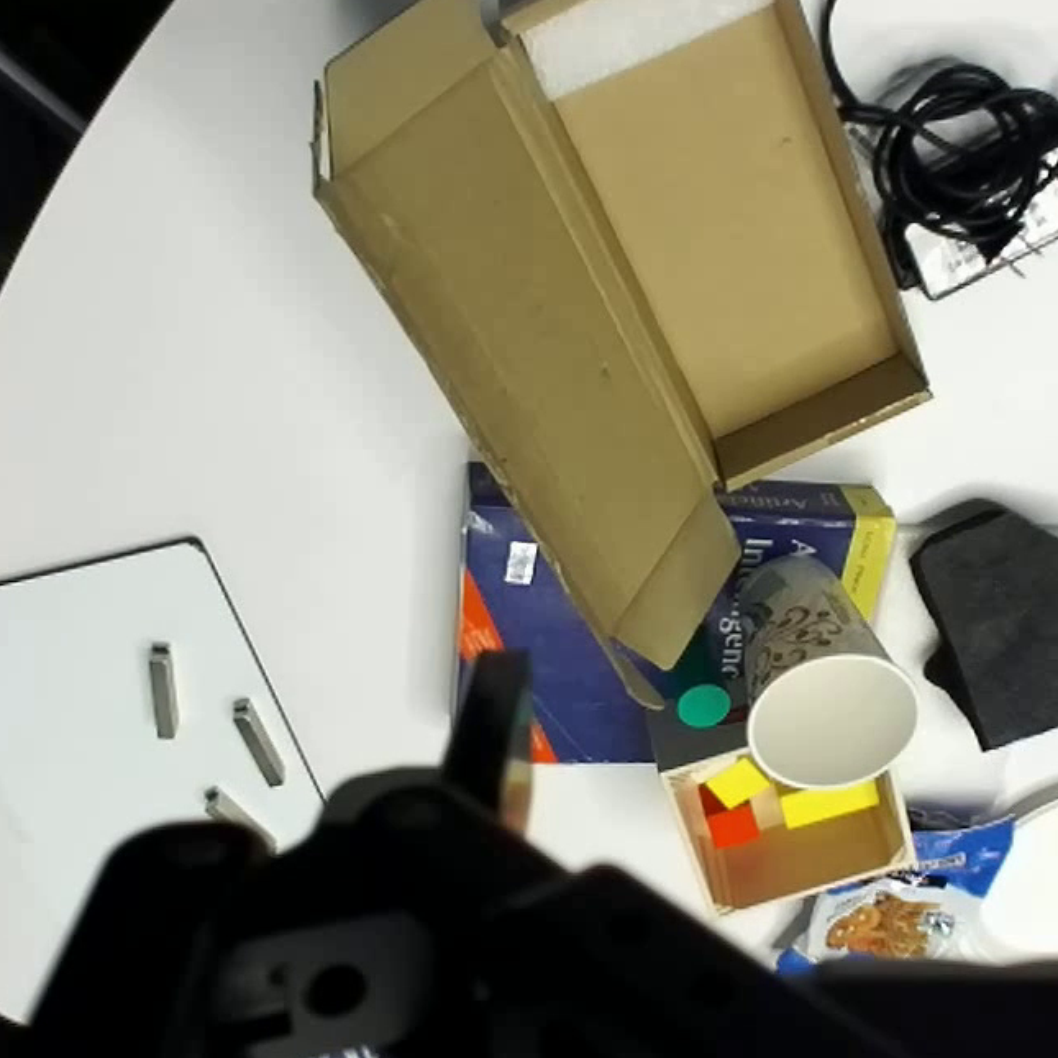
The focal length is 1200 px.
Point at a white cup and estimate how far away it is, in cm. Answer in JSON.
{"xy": [834, 696], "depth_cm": 59.7}
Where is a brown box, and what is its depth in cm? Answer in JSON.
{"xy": [615, 245], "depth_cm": 60.7}
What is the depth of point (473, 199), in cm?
50.9
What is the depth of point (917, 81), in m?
0.588
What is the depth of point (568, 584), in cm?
55.5
